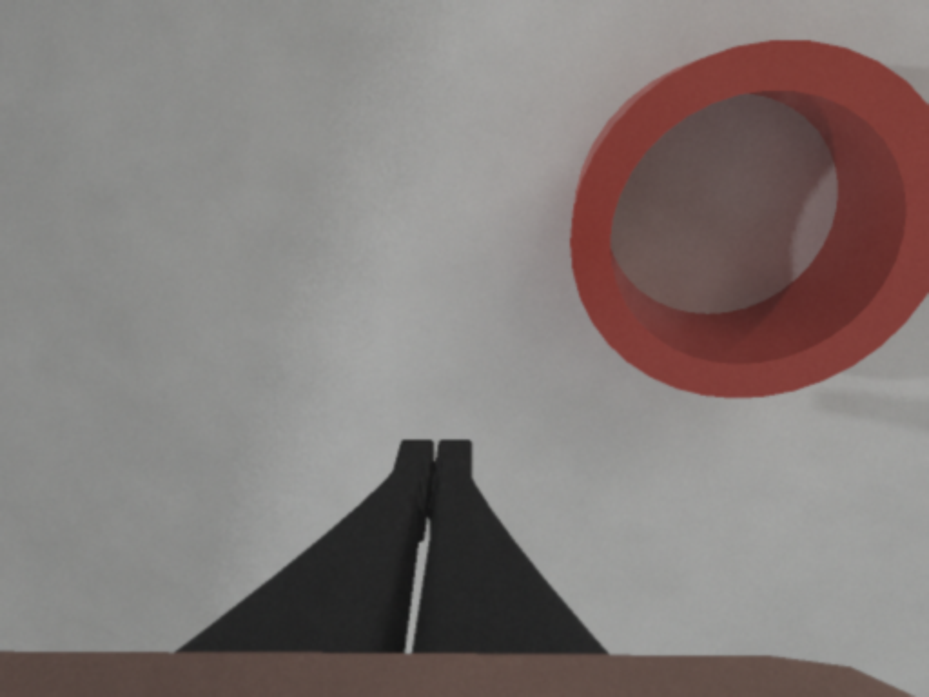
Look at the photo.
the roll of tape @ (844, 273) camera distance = 188 millimetres
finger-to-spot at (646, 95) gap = 109 millimetres
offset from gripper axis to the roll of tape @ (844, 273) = Right 125 millimetres, up 40 millimetres
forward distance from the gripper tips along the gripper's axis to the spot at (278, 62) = 97 millimetres
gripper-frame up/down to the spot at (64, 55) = Up 115 millimetres
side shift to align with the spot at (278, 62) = Left 62 millimetres
